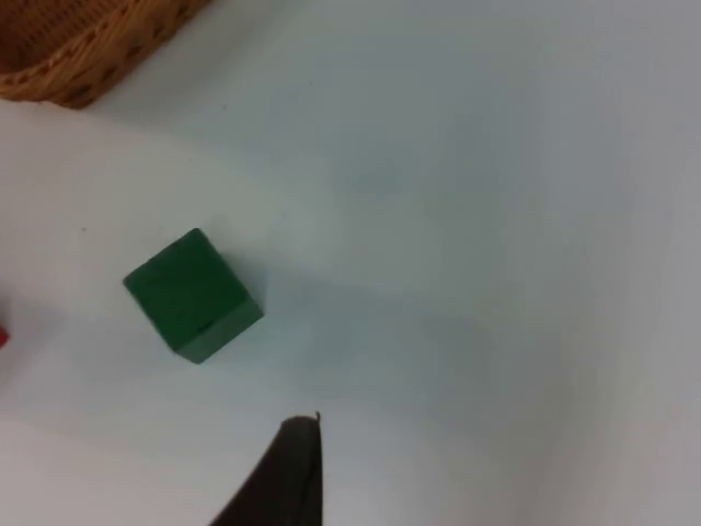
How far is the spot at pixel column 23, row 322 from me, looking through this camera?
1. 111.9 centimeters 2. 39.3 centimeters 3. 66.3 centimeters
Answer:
2
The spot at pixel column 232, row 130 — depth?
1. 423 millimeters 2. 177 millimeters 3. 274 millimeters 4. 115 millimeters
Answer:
1
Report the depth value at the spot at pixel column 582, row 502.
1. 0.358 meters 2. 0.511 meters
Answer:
1
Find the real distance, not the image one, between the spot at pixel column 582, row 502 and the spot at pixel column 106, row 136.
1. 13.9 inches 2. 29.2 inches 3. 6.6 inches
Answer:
1
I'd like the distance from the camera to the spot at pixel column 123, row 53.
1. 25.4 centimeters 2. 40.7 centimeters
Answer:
2
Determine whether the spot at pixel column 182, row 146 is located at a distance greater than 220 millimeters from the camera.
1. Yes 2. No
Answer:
1
